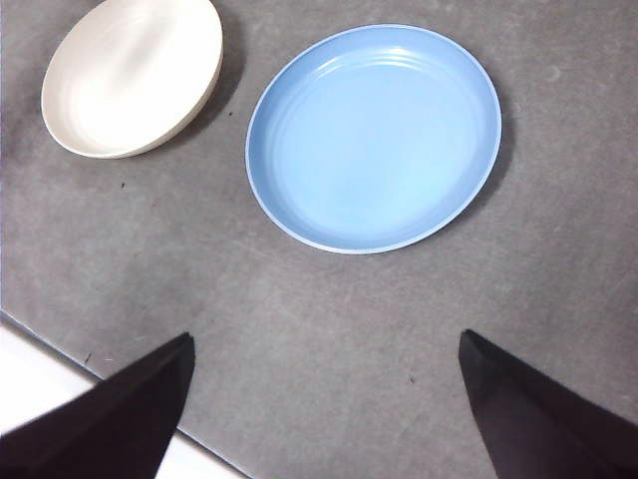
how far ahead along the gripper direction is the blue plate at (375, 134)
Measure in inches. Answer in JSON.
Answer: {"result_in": 10.7}
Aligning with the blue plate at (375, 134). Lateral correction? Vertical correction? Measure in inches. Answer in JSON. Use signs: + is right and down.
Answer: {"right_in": 1.6, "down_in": -0.7}
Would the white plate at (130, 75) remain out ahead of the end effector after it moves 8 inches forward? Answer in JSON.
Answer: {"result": true}
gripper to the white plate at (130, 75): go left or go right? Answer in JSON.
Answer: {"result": "left"}
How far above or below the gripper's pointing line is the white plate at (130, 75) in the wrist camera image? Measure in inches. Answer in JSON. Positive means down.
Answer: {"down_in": -2.4}
